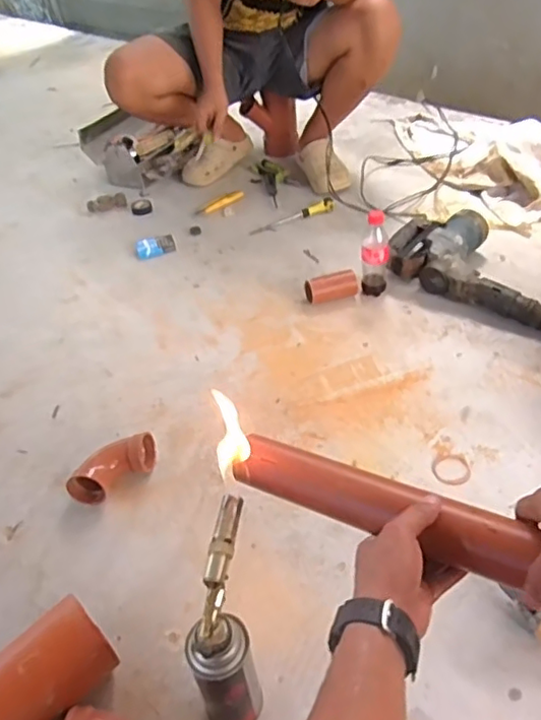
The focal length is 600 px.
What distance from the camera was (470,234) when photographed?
126.3 centimetres

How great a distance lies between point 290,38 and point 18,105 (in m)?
1.18

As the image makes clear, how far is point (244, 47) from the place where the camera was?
152.8 centimetres

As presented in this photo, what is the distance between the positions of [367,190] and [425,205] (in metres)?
0.16

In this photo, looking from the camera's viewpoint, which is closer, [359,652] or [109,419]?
[359,652]

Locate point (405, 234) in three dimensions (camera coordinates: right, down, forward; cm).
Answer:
(29.2, -27.4, 130.2)

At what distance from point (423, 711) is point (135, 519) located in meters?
0.47

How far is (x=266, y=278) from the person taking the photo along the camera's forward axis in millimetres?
1347

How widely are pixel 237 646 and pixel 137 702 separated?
0.675ft

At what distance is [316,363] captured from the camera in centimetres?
111.5

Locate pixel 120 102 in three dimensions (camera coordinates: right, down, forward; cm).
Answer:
(-36.0, -62.0, 144.6)

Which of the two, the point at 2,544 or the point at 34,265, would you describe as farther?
the point at 34,265

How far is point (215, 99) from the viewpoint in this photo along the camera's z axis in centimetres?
143.1

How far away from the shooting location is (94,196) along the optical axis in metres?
1.62

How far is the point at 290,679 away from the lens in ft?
2.38

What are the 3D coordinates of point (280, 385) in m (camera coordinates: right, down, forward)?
(0.017, 0.045, 1.072)

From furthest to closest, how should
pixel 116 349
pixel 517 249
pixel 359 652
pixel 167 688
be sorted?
pixel 517 249 > pixel 116 349 > pixel 167 688 > pixel 359 652

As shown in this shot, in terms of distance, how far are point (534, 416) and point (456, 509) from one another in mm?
528

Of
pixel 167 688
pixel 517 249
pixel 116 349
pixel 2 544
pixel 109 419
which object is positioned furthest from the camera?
pixel 517 249

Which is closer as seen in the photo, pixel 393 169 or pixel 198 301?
pixel 198 301

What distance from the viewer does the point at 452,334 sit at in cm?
115.2

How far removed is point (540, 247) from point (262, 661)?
1.06 m

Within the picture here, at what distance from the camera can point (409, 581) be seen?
478mm
